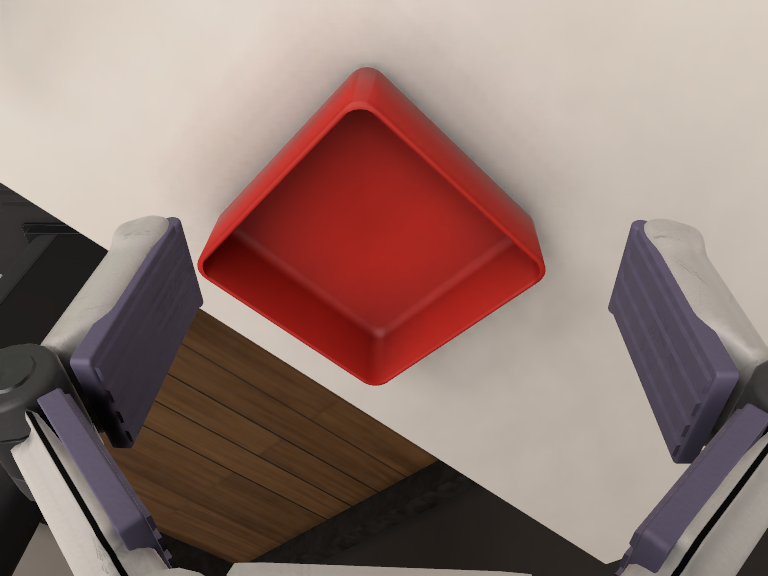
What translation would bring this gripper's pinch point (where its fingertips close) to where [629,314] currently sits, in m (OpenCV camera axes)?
(0.048, 0.012, -0.011)

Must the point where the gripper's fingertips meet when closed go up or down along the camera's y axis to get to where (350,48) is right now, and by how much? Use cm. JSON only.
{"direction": "up", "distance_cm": 10.4}

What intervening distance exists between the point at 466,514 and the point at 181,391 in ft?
2.863

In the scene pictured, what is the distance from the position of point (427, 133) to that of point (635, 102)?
10.1cm

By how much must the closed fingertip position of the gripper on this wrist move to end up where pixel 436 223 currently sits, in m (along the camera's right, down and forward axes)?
(0.025, -0.029, 0.193)

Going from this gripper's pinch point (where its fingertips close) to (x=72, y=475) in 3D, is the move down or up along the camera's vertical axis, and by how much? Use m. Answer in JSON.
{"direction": "down", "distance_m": 0.032}

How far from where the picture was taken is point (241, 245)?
34.0cm

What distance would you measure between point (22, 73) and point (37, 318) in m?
0.633

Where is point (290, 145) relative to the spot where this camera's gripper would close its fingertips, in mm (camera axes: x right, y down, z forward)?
(-49, -63, 153)

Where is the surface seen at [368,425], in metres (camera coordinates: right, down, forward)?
(-0.045, 0.395, 1.715)

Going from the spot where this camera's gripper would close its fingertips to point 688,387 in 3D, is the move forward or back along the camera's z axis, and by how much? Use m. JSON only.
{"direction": "back", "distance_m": 0.036}

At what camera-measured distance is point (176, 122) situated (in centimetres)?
30.2

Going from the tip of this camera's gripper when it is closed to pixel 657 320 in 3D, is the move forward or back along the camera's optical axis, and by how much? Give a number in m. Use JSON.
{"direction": "back", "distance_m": 0.024}

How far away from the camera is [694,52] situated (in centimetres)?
26.8

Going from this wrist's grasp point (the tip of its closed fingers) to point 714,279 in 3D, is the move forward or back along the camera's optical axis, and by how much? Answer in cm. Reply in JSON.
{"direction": "back", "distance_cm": 2.7}

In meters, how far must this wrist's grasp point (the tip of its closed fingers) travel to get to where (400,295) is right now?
0.228

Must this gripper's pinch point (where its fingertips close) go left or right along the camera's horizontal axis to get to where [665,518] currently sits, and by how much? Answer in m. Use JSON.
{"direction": "right", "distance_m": 0.031}

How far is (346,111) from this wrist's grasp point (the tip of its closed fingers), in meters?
0.130

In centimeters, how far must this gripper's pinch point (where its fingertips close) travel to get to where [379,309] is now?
23.7

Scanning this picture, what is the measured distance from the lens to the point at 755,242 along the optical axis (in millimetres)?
331
